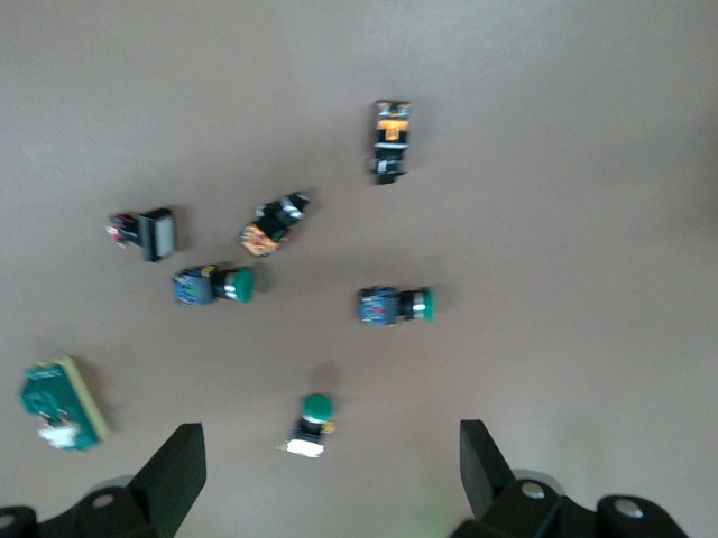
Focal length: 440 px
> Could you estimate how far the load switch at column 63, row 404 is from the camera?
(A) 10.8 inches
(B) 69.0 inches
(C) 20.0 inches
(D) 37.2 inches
(C) 20.0 inches
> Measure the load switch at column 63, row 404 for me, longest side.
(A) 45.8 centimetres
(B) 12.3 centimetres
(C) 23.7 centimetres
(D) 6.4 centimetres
(B) 12.3 centimetres
